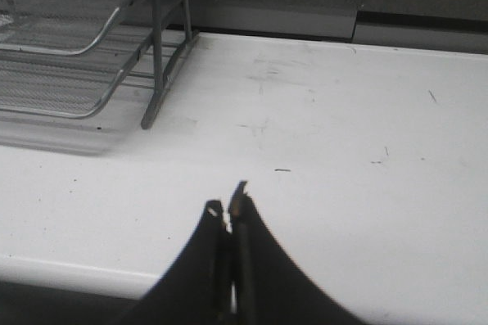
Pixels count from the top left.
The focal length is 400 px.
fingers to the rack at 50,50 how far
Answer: 29.7 cm
